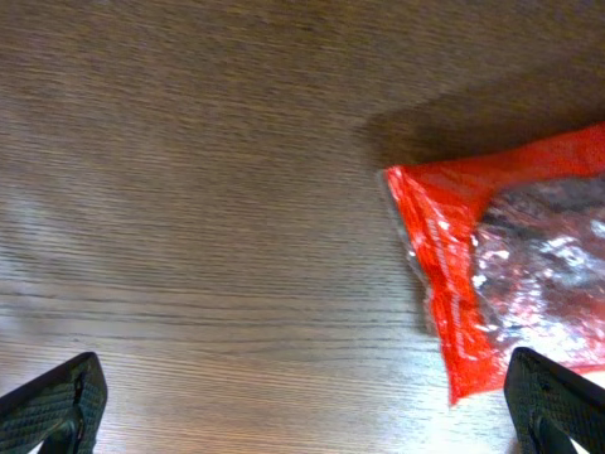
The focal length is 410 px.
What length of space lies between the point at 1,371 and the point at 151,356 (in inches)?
3.03

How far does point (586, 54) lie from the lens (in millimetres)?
140

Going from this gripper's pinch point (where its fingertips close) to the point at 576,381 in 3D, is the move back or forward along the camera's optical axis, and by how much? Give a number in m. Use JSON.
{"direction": "back", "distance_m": 0.021}

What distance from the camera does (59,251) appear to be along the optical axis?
0.174m

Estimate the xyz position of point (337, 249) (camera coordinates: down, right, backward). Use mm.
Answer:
(9, 15, -173)

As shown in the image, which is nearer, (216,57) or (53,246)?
(216,57)

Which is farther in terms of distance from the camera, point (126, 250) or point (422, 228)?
point (126, 250)

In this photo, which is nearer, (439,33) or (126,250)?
(439,33)

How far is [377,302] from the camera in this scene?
18.4 cm

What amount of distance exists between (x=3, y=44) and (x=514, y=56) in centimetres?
17.6

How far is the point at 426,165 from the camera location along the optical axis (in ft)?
0.479

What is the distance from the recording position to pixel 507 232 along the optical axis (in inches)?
5.37

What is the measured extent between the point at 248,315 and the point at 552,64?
156 millimetres

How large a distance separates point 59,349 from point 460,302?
0.604 feet

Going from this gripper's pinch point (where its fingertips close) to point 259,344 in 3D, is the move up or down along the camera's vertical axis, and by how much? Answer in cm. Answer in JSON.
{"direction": "down", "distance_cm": 2.2}

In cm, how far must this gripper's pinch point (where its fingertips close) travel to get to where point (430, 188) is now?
7.8

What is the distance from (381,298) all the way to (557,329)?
0.069 m

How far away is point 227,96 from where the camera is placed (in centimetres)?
14.7

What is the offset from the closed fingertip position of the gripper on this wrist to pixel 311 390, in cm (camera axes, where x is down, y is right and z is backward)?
(4.9, 0.4, -11.2)

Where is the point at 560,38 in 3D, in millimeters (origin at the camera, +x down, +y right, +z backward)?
(-65, 88, -138)

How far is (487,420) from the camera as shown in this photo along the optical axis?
21.6 cm

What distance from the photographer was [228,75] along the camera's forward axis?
5.67 inches

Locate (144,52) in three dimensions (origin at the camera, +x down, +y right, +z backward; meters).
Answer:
(-0.060, -0.054, -0.141)

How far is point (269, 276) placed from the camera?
17.9cm

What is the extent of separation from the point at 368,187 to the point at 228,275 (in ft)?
0.232
